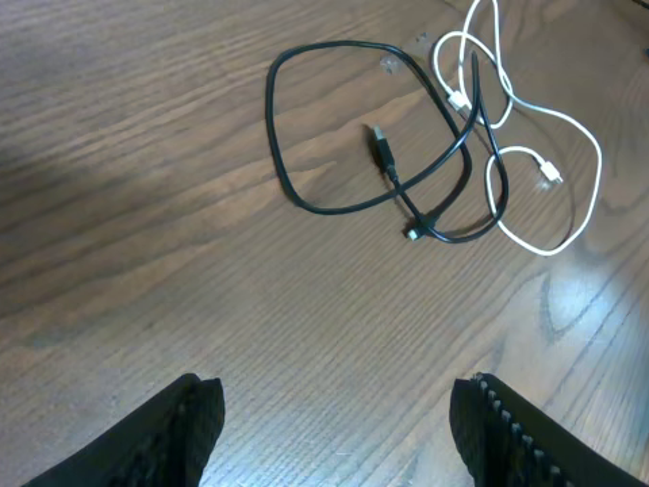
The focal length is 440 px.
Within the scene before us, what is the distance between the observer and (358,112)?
0.335 metres

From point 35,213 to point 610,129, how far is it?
21.63 inches

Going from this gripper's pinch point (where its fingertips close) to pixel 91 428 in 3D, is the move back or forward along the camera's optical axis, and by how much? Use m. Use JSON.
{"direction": "forward", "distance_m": 0.114}

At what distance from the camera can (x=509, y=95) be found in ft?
1.377

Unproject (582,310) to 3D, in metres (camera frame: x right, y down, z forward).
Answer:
(0.226, 0.059, 0.375)

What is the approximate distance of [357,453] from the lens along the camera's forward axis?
257 mm

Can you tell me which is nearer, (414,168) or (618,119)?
(414,168)

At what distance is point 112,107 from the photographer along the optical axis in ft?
0.847

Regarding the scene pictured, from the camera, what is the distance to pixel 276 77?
31.3cm

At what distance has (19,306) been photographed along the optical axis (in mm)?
211

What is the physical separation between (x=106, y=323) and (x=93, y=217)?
57mm

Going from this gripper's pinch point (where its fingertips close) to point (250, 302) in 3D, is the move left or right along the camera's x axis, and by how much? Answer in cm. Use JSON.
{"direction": "left", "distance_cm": 4.5}

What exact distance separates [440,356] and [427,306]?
0.035 metres

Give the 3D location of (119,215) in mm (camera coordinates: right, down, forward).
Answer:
(-111, -15, 242)

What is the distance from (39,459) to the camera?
7.78 inches

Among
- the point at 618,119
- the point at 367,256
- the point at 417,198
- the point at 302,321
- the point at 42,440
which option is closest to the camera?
the point at 42,440

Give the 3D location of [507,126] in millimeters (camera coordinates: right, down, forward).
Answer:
(172, -110, 406)

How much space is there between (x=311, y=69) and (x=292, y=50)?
19 mm

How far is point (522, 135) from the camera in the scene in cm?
41.2

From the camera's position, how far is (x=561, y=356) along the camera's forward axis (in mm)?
349

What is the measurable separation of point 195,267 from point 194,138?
81 millimetres

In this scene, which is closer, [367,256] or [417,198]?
[367,256]

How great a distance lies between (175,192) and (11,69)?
106mm

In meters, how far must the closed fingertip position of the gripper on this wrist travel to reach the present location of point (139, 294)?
0.171

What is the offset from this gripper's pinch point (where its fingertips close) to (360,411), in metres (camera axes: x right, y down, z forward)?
(0.020, 0.068, 0.170)

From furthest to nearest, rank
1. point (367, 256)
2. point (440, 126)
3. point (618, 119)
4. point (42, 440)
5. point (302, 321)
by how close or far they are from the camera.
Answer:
point (618, 119) > point (440, 126) > point (367, 256) > point (302, 321) > point (42, 440)

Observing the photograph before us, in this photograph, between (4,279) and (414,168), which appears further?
(414,168)
